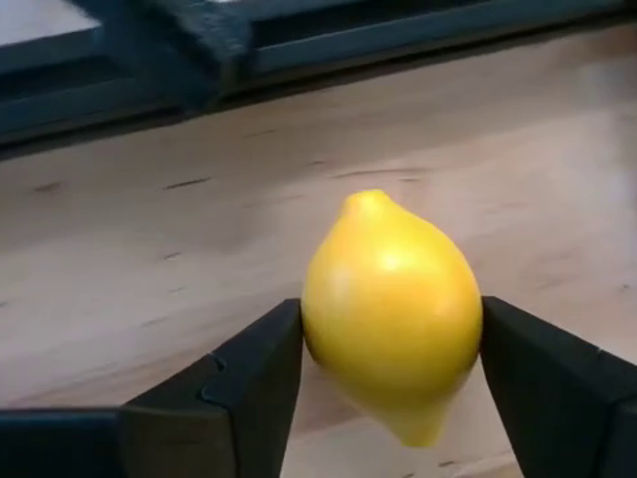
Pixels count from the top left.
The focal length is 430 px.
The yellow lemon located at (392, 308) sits 85 millimeters from the camera.
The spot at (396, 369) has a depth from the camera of 85 millimeters.
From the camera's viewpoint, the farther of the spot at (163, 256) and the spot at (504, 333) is the spot at (163, 256).
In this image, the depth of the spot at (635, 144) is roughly 127 millimeters.
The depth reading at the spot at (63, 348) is 124 millimeters.
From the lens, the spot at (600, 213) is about 127 millimeters away.
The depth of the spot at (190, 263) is 125 millimeters.
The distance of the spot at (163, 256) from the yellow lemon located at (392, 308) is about 71 millimeters.
